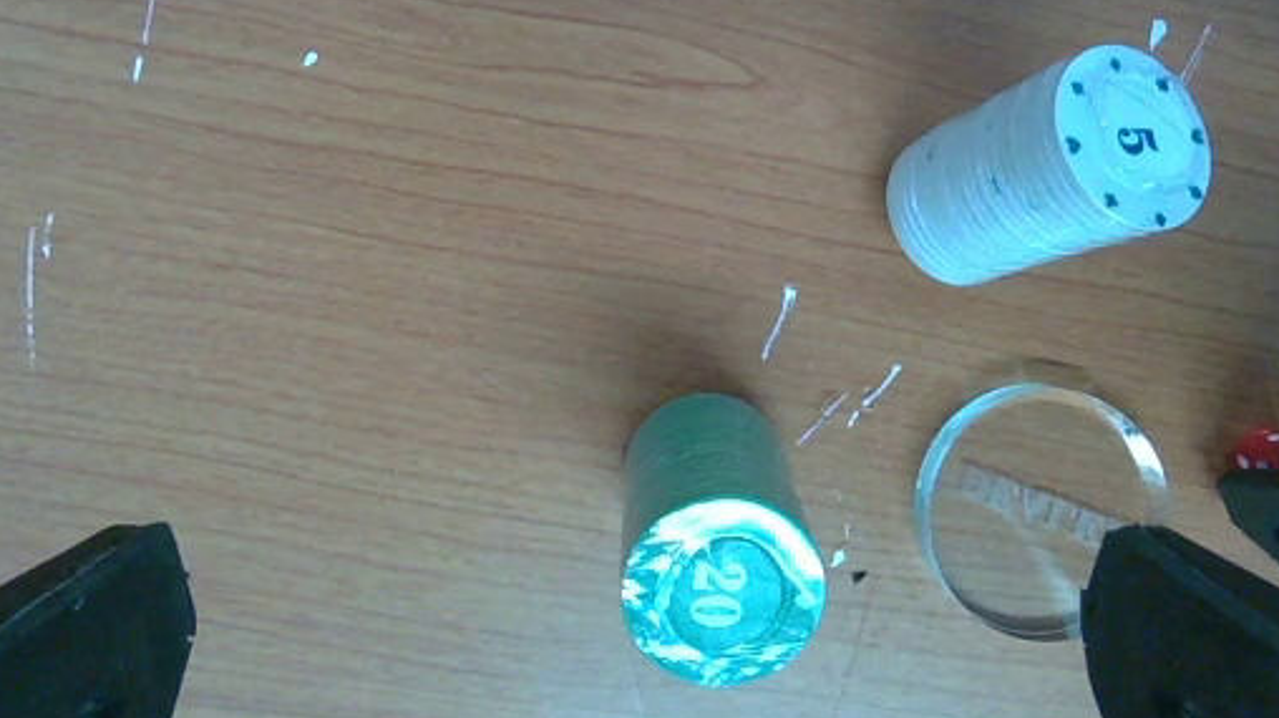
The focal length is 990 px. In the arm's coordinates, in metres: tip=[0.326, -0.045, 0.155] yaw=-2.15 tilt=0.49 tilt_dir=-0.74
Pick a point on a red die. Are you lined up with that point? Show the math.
Red die: pixel (1275, 447)
Going straight down, the gripper lands at: (584, 406)
Gap right in the image ≈ 0.170 m
Gap up in the image ≈ -0.011 m
Image right, in the arm's axes = (cos(yaw), sin(yaw)) = (cos(-2.15), sin(-2.15)) = (-0.547, -0.837)
Image up, in the arm's axes = (-sin(yaw), cos(yaw)) = (0.837, -0.547)
Move = gap right * image right + gap up * image up = 0.170 * (-0.547, -0.837) + (-0.011) * (0.837, -0.547) = (-0.102, -0.136) m
Target = tip + move = (0.326, -0.045) + (-0.102, -0.136) = (0.224, -0.181) m
Distance to move = sqrt((-0.102)^2 + (-0.136)^2) = 0.170 m
Lined up (within 0.02 m)? 0.170 >= 0.02, so no
